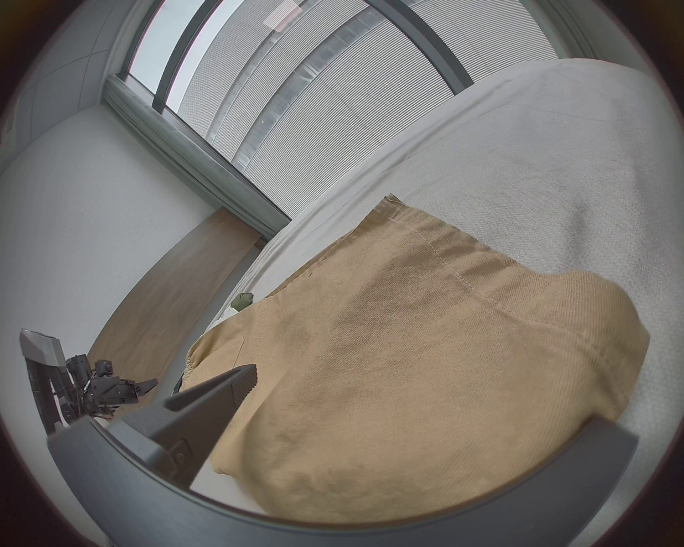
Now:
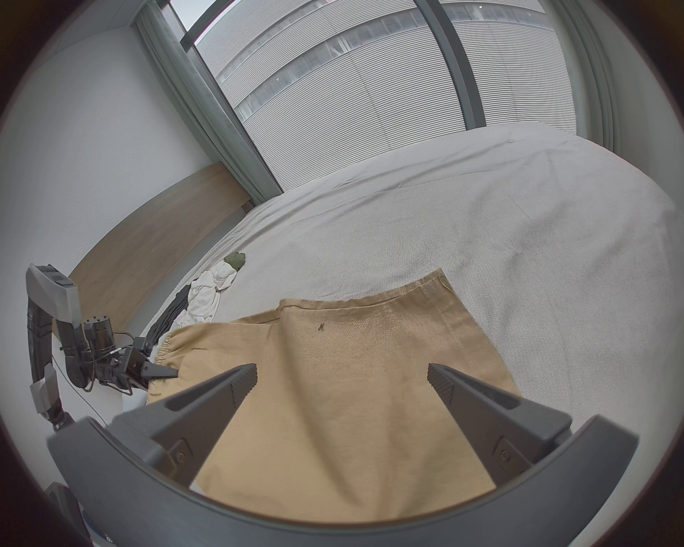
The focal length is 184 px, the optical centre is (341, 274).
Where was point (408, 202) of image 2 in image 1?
[428, 164]
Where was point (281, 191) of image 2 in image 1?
[289, 220]
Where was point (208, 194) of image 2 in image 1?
[218, 241]
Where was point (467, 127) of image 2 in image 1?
[456, 92]
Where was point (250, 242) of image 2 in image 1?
[259, 278]
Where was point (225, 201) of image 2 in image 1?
[236, 244]
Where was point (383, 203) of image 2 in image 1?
[394, 179]
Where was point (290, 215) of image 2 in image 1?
[294, 237]
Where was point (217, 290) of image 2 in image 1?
hidden
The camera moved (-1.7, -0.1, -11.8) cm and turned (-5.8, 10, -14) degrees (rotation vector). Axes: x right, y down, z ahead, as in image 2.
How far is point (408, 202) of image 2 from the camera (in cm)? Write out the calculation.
In image 1: (428, 164)
Lens distortion: too large to triangulate
Depth by eye ≈ 33.7 cm
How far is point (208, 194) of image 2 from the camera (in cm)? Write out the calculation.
In image 1: (218, 241)
Lens distortion: too large to triangulate
Depth by eye ≈ 101.7 cm
